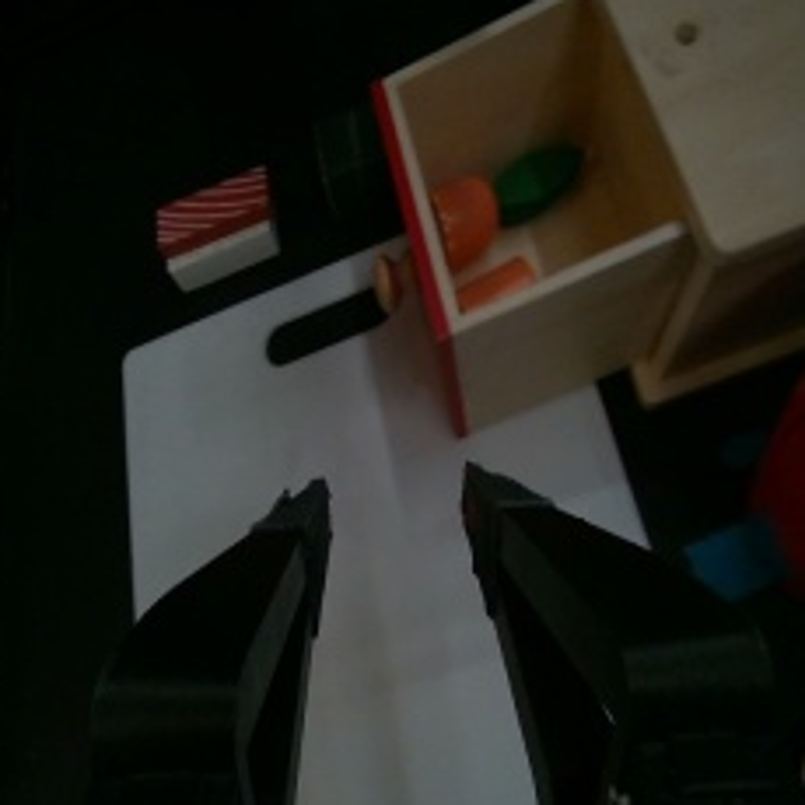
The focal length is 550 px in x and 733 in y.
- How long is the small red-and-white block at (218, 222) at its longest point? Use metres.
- Roughly 0.077 metres
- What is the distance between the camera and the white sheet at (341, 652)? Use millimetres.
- Roughly 288 millimetres
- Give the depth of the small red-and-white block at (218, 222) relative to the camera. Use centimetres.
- Roughly 34.9 centimetres
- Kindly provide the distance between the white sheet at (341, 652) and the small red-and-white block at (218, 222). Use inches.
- Roughly 8.4 inches
